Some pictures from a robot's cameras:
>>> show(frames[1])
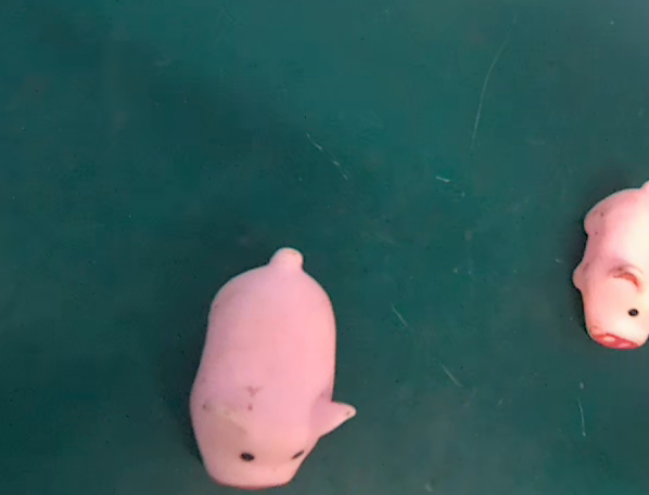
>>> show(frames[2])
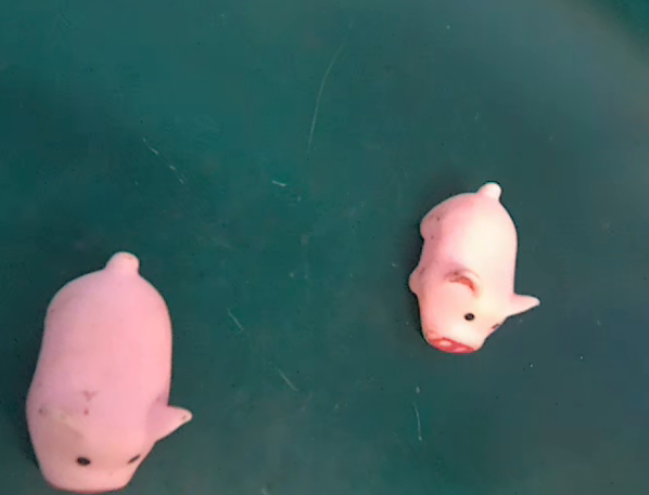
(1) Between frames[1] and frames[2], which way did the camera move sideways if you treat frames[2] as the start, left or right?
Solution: left
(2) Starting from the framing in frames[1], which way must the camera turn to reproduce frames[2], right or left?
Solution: right
